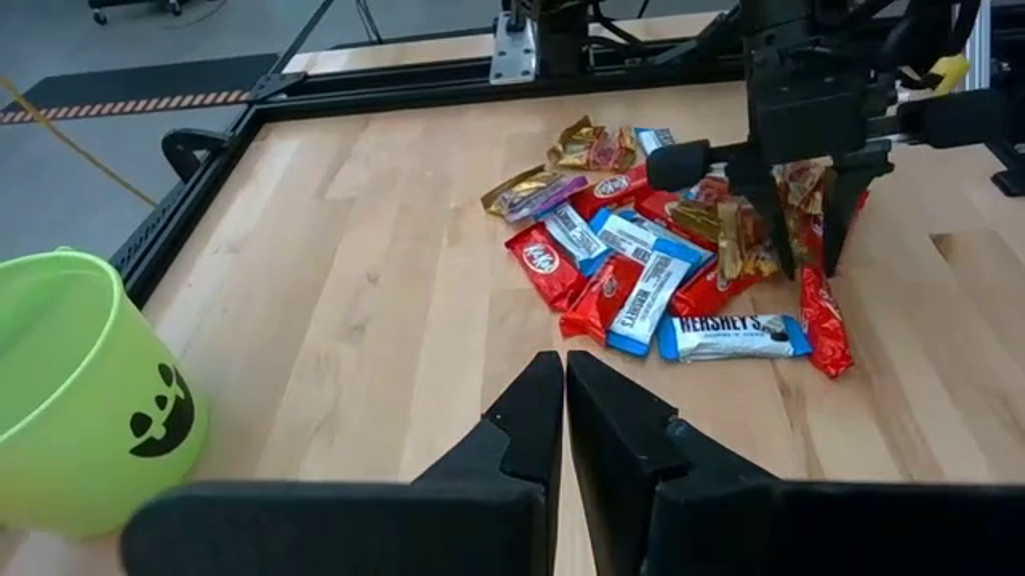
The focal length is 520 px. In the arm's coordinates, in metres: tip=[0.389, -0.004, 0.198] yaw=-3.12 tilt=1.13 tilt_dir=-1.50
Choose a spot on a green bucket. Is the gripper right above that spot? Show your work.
Green bucket: pixel (101, 407)
Spot straight below the gripper: below the picture
Gap right in the picture ≈ -0.235 m
Gap up in the picture ≈ 0.079 m
Picture right, in the arm's axes = (cos(yaw), sin(yaw)) = (cos(-3.12), sin(-3.12)) = (-1.000, -0.022)
Picture up, in the arm's axes = (-sin(yaw), cos(yaw)) = (0.022, -1.000)
Move = gap right · picture right + gap up · picture up = -0.235 · (-1.000, -0.022) + 0.079 · (0.022, -1.000) = (0.237, -0.074) m
Goal = tip + move = (0.389, -0.004) + (0.237, -0.074) = (0.626, -0.078) m
Distance to move = √(0.237² + (-0.074)²) = 0.248 m
Lined up (within 0.02 m)? 0.248 ≥ 0.02, so no
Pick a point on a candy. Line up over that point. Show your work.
Candy: pixel (699, 336)
Spot straight below the gripper: below the picture
Gap right in the picture ≈ 0.087 m
Gap up in the picture ≈ 0.151 m
Picture right, in the arm's axes = (cos(yaw), sin(yaw)) = (cos(-3.12), sin(-3.12)) = (-1.000, -0.022)
Picture up, in the arm's axes = (-sin(yaw), cos(yaw)) = (0.022, -1.000)
Move = gap right · picture right + gap up · picture up = 0.087 · (-1.000, -0.022) + 0.151 · (0.022, -1.000) = (-0.084, -0.153) m
Goal = tip + move = (0.389, -0.004) + (-0.084, -0.153) = (0.305, -0.157) m
Distance to move = √((-0.084)² + (-0.153)²) = 0.175 m
Lined up before the move (within 0.02 m)? 0.175 ≥ 0.02, so no
